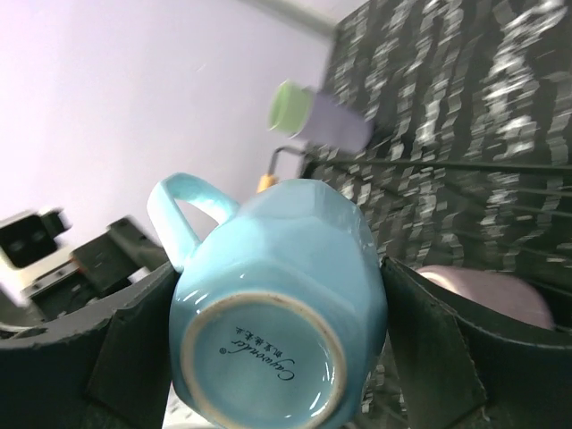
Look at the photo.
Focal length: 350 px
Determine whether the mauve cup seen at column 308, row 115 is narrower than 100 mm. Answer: yep
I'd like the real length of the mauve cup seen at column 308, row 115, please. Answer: 177 mm
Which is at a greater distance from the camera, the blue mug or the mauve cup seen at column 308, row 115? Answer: the mauve cup
